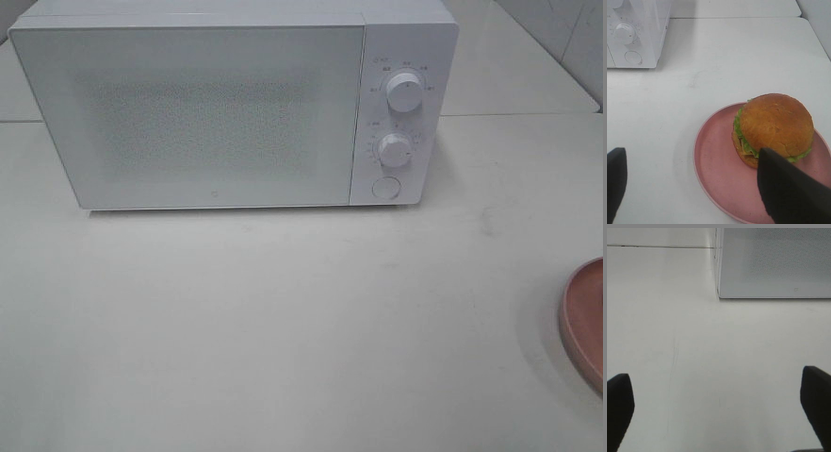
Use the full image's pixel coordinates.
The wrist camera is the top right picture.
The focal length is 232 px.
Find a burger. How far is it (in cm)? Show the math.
Location: (774, 128)
Edge pixels: (732, 135), (813, 123)
Span in the image = sqrt((813 - 732)**2 + (135 - 123)**2) = 82 px
True span ~ 11.4 cm
Depth = focal length * true span / span in the image = 232 * 11.4 / 82 = 32.3 cm
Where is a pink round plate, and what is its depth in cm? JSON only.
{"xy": [718, 163], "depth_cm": 37.2}
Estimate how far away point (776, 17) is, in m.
0.69
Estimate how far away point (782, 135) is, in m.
0.30
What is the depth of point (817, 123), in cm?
43.1
